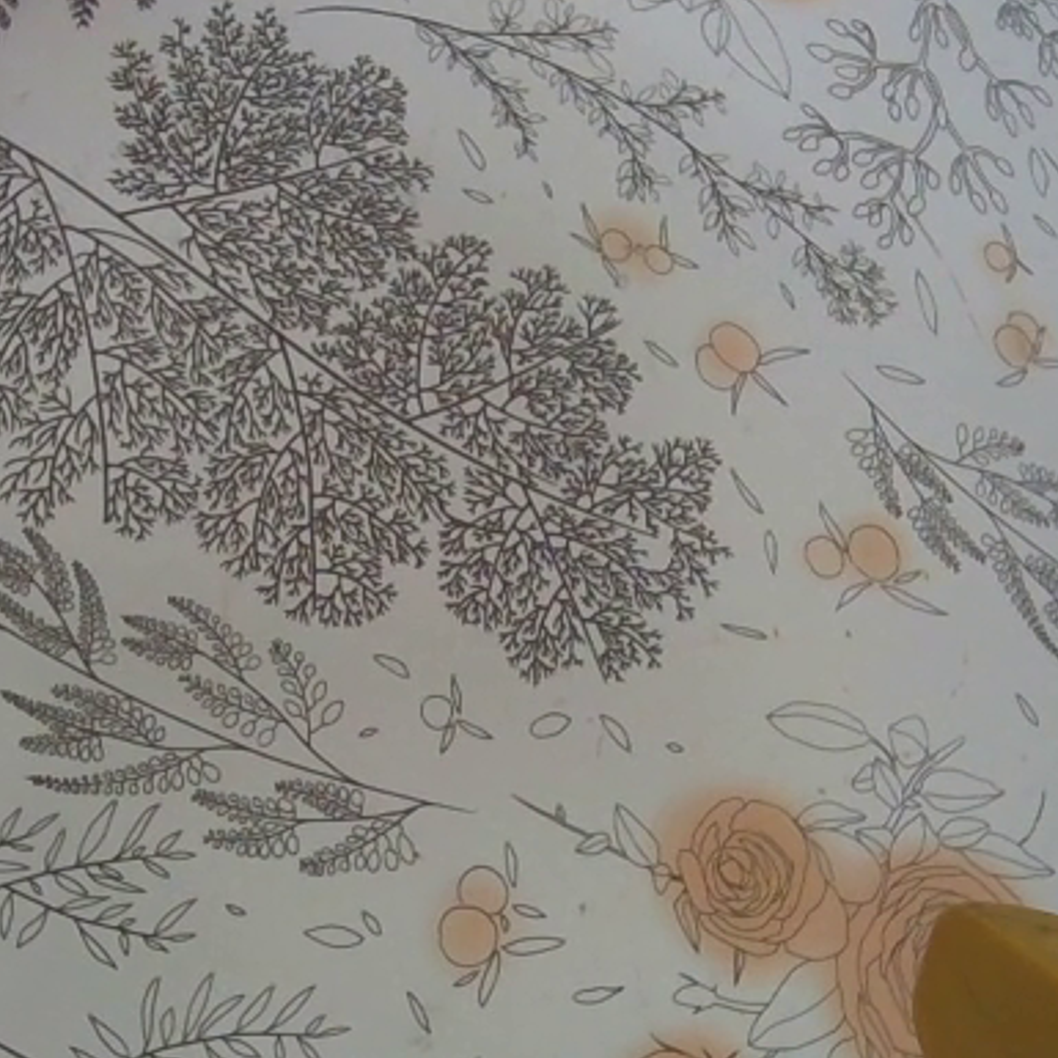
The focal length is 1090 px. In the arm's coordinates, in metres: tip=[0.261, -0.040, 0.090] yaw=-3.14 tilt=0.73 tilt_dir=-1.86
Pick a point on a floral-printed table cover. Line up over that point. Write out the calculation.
Floral-printed table cover: at (419, 493)
Going straight down, the gripper lands at: (267, 911)
Gap right in the image ≈ 0.026 m
Gap up in the image ≈ 0.070 m
Image right, in the arm's axes = (cos(yaw), sin(yaw)) = (cos(-3.14), sin(-3.14)) = (-1.000, -0.002)
Image up, in the arm's axes = (-sin(yaw), cos(yaw)) = (0.002, -1.000)
Move = gap right × image right + gap up × image up = 0.026 × (-1.000, -0.002) + 0.070 × (0.002, -1.000) = (-0.026, -0.070) m
Target = tip + move = (0.261, -0.040) + (-0.026, -0.070) = (0.235, -0.110) m
Length of the move = √((-0.026)² + (-0.070)²) = 0.075 m
Lined up already (within 0.02 m)? 0.075 ≥ 0.02, so no
